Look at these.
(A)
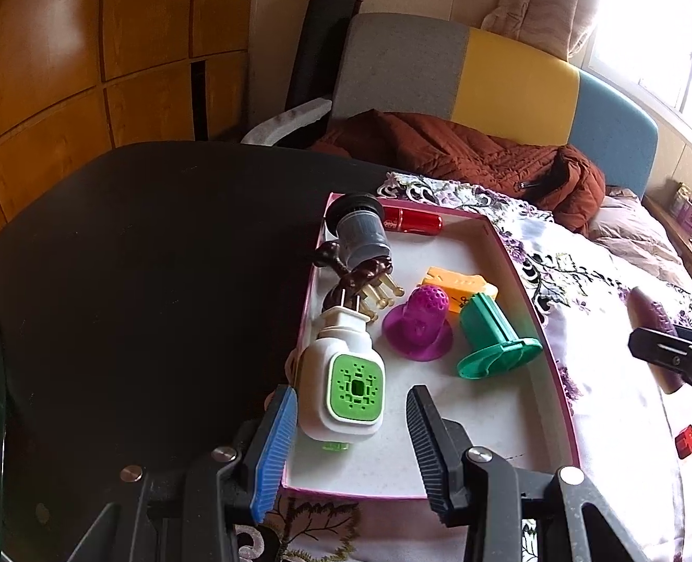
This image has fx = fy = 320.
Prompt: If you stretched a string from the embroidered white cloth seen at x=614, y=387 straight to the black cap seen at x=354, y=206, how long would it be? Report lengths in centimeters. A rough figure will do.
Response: Around 32 centimeters.

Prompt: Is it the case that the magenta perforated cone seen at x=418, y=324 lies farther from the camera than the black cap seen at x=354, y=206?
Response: No.

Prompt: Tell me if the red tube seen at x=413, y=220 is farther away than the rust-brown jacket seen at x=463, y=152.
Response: No.

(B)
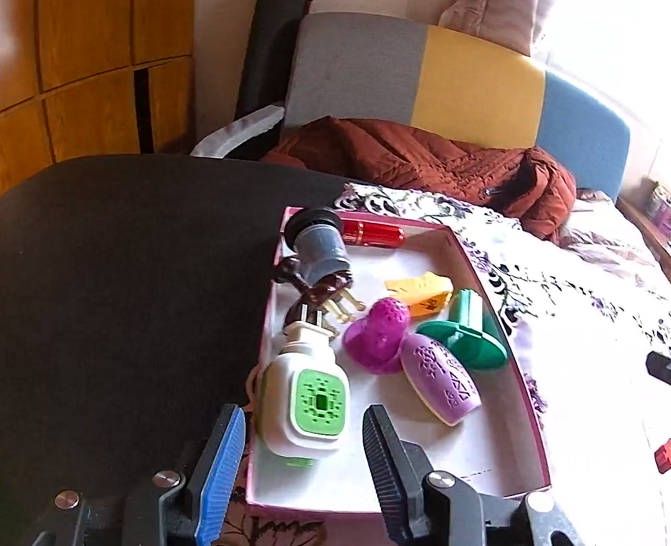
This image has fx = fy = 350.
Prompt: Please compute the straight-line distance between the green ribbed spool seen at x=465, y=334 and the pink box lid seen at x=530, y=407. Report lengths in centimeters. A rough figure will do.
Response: Around 7 centimeters.

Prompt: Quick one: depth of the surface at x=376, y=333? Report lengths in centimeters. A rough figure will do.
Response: Around 24 centimeters.

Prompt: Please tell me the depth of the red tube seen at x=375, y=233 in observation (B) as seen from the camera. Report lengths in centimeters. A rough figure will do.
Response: Around 36 centimeters.

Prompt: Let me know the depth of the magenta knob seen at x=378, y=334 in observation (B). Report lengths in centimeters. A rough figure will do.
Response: Around 24 centimeters.

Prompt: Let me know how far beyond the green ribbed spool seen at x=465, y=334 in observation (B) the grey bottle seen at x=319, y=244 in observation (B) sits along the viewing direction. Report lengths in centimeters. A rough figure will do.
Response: Around 5 centimeters.

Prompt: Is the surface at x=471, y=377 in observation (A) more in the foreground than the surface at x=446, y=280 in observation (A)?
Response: Yes.

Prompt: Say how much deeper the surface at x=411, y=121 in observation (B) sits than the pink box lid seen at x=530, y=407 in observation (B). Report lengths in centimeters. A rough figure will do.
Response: Around 71 centimeters.

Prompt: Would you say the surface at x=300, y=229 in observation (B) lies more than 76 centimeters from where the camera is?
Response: No.

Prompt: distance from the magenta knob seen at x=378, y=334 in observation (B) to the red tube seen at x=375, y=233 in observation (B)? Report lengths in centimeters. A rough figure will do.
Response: Around 15 centimeters.

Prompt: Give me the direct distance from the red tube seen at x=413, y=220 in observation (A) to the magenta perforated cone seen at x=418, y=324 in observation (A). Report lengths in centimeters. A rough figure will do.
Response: Around 15 centimeters.

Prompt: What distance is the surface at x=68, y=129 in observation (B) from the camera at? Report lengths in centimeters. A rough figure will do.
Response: Around 66 centimeters.

